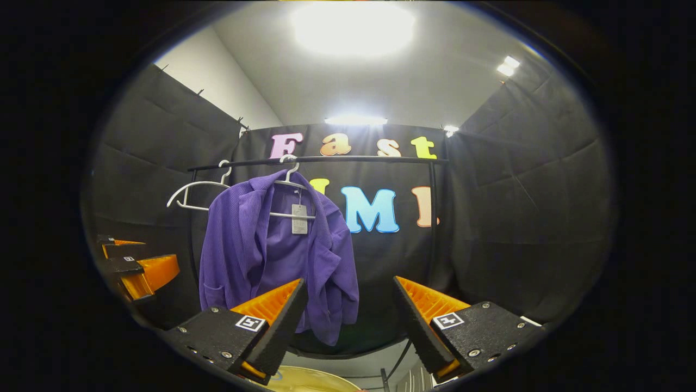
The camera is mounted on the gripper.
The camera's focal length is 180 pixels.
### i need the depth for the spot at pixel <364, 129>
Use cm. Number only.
132.1

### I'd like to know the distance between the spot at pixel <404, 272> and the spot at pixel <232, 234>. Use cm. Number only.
86.1

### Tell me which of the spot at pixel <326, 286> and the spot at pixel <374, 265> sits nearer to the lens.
spot at pixel <326, 286>

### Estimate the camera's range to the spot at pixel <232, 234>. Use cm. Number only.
32.4

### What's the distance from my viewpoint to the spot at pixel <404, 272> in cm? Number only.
85.3

